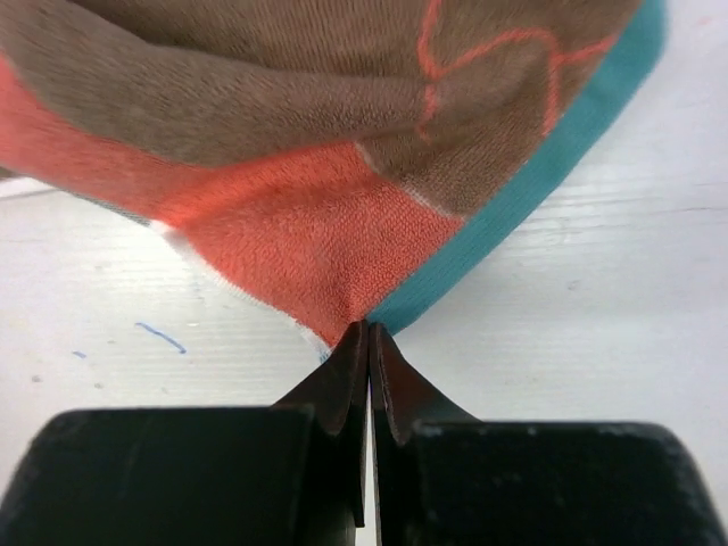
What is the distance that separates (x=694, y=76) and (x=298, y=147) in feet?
0.413

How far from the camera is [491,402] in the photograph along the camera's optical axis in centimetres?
19.2

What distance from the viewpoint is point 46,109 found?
5.17 inches

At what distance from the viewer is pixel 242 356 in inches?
7.69

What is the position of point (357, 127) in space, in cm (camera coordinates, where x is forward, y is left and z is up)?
(14.1, 0.5, 4.8)

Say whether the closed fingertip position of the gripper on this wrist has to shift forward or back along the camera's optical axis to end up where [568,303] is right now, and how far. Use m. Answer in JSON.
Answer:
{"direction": "forward", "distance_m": 0.021}

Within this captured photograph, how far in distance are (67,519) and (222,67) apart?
0.132 m

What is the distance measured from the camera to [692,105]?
0.140 metres

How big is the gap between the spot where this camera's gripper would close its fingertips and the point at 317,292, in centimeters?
2.5

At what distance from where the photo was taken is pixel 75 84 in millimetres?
127

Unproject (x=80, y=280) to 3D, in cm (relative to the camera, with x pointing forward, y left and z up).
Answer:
(18.8, 12.5, 0.0)

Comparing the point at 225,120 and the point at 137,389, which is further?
the point at 137,389

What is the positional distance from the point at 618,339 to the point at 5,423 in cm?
29.4

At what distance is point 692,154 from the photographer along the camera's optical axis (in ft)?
0.478

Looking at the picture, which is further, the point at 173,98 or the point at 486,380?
the point at 486,380

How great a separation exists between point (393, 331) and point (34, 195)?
0.151m

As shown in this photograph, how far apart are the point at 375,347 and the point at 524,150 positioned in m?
0.081

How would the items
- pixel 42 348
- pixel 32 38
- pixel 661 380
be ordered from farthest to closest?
pixel 42 348
pixel 661 380
pixel 32 38

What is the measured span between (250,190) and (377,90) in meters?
0.055

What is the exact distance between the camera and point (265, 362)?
0.640 feet

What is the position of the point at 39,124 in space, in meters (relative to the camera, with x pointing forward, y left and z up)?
(0.134, 0.101, 0.047)

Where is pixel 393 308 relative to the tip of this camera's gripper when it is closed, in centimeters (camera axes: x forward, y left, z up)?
(1.0, -0.8, 0.8)

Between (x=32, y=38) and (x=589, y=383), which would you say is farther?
(x=589, y=383)

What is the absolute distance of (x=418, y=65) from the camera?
0.447 feet

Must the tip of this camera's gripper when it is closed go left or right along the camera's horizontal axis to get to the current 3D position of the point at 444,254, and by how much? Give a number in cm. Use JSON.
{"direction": "right", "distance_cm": 2.6}

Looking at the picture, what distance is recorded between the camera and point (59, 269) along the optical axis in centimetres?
18.7

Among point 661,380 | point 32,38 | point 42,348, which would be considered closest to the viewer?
point 32,38
